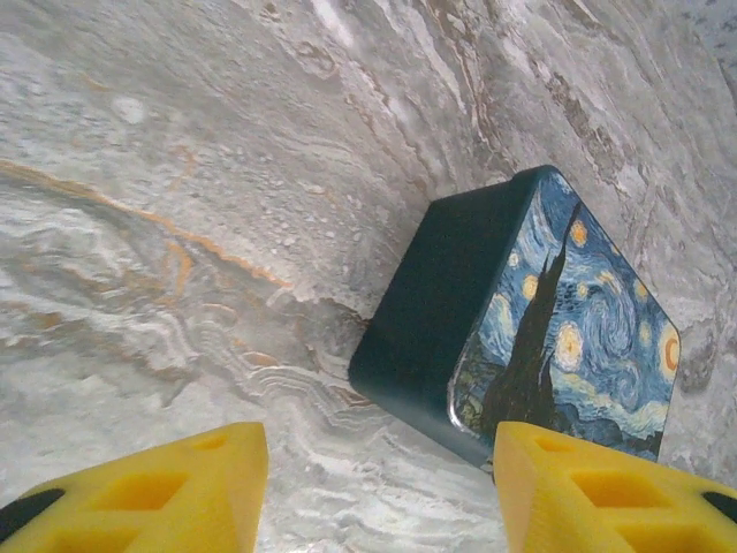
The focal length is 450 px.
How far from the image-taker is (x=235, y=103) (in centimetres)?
19.8

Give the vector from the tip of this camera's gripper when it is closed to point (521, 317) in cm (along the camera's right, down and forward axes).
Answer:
(6.4, -1.7, 9.8)

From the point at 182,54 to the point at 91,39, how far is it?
0.033 meters

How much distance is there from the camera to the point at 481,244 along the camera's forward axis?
202 mm

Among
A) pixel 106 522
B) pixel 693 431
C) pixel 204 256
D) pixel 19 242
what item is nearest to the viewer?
pixel 106 522

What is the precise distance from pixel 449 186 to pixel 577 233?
84 millimetres

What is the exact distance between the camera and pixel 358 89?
23.8 centimetres

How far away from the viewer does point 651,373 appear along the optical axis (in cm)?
26.1

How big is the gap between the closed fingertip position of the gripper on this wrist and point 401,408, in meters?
0.112

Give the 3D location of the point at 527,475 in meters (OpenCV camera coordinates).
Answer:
(0.027, 0.033, 0.074)

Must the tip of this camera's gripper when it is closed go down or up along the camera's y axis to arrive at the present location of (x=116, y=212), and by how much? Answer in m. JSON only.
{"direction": "up", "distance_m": 0.059}

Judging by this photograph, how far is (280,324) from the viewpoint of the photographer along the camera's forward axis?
0.678ft

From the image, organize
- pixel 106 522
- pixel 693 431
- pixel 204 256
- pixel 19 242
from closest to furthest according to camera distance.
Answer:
pixel 106 522
pixel 19 242
pixel 204 256
pixel 693 431

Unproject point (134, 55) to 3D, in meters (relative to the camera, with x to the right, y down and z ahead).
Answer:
(-0.091, -0.086, 0.175)

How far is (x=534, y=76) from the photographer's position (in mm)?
335

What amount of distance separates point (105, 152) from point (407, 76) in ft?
0.547

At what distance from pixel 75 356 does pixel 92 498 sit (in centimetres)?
11.7

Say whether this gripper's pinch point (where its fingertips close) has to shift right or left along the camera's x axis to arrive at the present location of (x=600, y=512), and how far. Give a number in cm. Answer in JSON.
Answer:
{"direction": "right", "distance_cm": 2.8}

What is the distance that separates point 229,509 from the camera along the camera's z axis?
0.242ft

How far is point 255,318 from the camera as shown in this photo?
20.0cm

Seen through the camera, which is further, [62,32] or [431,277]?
[431,277]

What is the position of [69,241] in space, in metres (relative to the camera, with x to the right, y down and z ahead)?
(-0.106, -0.013, 0.160)

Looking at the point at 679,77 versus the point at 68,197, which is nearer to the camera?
the point at 68,197

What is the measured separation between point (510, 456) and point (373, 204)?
0.175 m

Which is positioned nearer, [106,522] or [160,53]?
[106,522]

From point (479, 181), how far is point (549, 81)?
0.411ft

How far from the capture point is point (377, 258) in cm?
24.1
